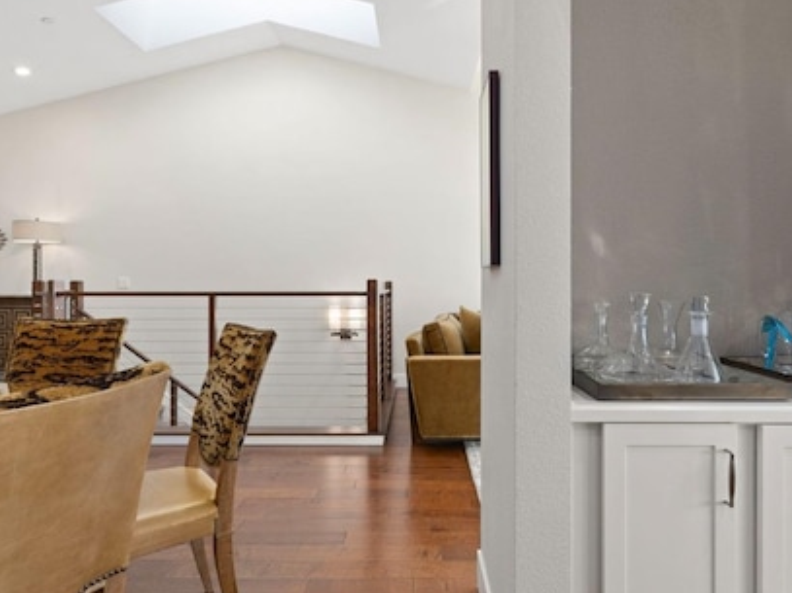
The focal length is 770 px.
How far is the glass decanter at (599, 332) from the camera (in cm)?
227.7
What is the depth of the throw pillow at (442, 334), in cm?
521.1
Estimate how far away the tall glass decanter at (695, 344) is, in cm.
205.1
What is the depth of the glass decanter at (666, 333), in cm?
235.4
